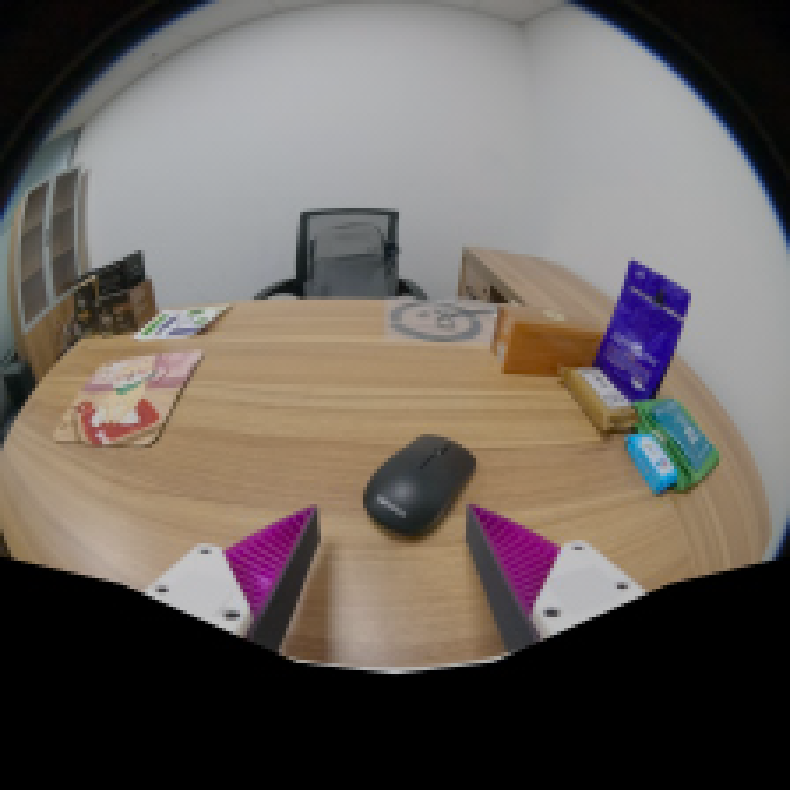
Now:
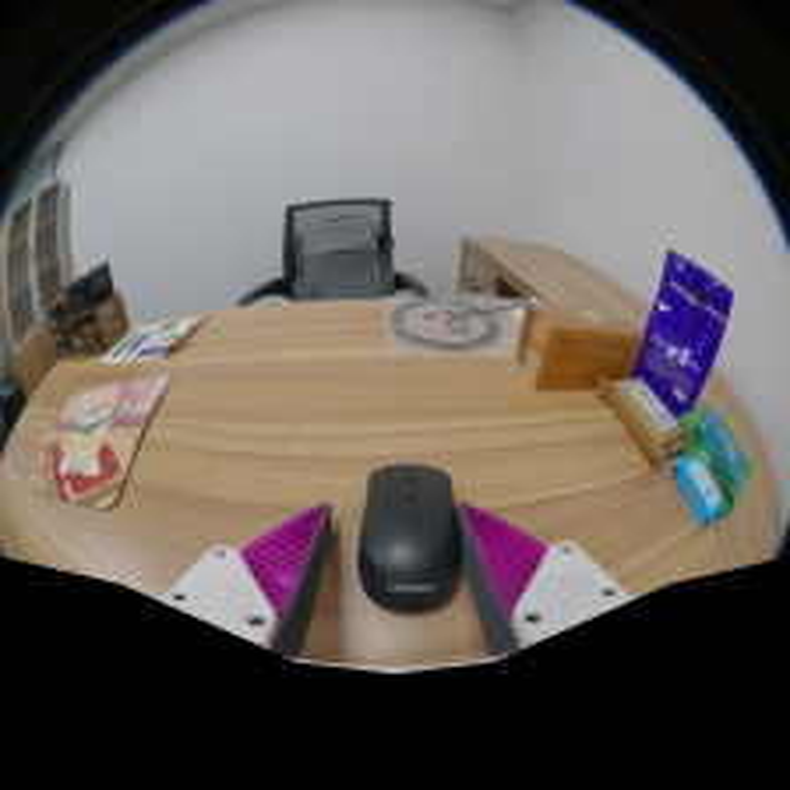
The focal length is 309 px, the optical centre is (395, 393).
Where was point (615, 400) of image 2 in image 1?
[572, 383]
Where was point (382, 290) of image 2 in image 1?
[386, 293]
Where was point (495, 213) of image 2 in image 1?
[497, 226]
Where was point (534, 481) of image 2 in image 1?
[491, 434]
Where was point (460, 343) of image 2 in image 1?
[446, 336]
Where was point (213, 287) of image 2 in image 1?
[225, 283]
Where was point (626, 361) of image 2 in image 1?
[585, 354]
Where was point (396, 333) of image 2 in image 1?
[394, 326]
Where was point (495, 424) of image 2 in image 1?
[465, 394]
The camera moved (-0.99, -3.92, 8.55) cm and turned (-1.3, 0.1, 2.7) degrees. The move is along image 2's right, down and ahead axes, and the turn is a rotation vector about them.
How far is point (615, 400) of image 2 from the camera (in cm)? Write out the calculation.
Same point in image 1: (572, 383)
Lens distortion: too large to triangulate
Estimated depth ≈ 27.7 cm
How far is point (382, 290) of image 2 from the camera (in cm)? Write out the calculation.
Same point in image 1: (386, 293)
Lens distortion: small
Corrected for the turn = (386, 293) rotated by (1.3, -0.1, -2.7) degrees = (380, 286)
Shift in y = 286 - 290 = -4 px, too small to triangulate
Estimated depth ≈ 97.7 cm
